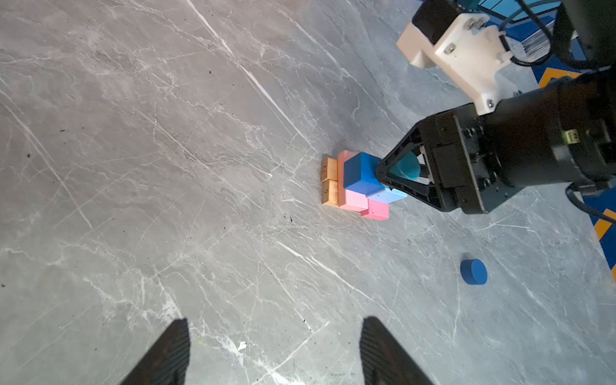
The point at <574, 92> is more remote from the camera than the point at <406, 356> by 9.2 cm.
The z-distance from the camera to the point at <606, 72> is 16.5 cm.
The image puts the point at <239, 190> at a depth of 28.9 cm.
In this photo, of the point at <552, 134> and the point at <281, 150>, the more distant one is the point at <281, 150>.
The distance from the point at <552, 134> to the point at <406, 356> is 16.3 cm.
